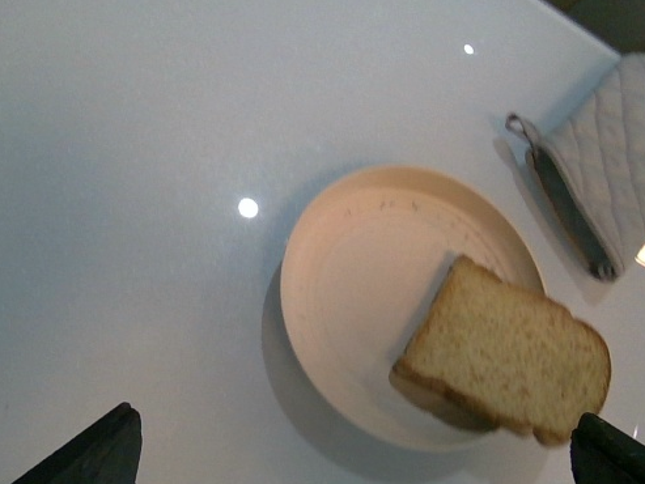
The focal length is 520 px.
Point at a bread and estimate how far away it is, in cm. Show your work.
Position in the image: (506, 352)
Edges: (429, 311), (601, 409)
Apparent span = sqrt((601 - 429)^2 + (409 - 311)^2) = 198 px
Actual span: about 13.4 cm
Depth = focal length * actual span / apparent span = 520 * 13.4 / 198 = 35.2 cm
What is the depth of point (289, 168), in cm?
41.9
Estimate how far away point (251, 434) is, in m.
0.343
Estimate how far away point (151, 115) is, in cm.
40.3
